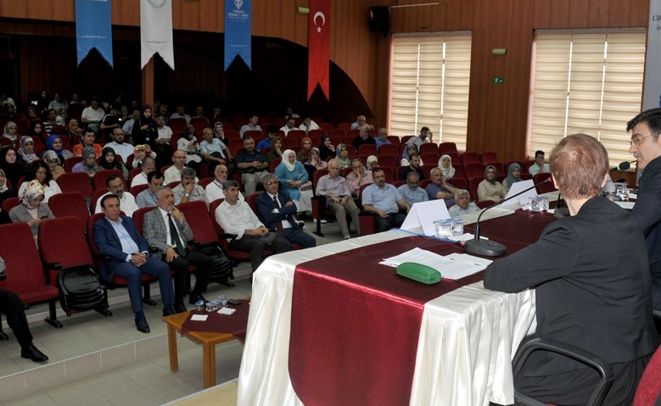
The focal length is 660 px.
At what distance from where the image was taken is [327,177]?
8207 millimetres

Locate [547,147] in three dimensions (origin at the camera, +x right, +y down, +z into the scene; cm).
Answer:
(402, -102, 1212)

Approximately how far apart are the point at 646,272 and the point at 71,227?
4.58m

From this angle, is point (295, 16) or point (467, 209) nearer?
point (467, 209)

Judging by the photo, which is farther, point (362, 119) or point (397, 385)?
point (362, 119)

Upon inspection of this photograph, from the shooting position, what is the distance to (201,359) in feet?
16.6

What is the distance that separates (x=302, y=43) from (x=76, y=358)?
942cm

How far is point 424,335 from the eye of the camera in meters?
1.98

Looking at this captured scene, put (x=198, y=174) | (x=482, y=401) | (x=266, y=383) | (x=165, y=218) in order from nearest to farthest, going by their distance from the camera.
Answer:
1. (x=482, y=401)
2. (x=266, y=383)
3. (x=165, y=218)
4. (x=198, y=174)

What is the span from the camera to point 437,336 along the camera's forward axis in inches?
76.4

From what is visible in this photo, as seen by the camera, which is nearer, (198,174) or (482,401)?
(482,401)

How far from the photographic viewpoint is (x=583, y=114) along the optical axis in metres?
11.4

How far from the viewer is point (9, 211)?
19.0ft

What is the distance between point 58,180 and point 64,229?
198 cm

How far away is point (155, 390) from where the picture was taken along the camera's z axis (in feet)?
14.9

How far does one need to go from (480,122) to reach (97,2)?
7.12 m

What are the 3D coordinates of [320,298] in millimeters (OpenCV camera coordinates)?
(-35, 332, 2285)

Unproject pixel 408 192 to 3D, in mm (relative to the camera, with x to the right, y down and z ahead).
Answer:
(954, -124, 8029)

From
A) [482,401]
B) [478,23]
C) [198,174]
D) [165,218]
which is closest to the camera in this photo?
[482,401]

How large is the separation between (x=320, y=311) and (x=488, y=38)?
11.1 metres

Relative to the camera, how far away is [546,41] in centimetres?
1176

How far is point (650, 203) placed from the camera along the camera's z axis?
257 centimetres

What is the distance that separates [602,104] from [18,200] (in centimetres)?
921
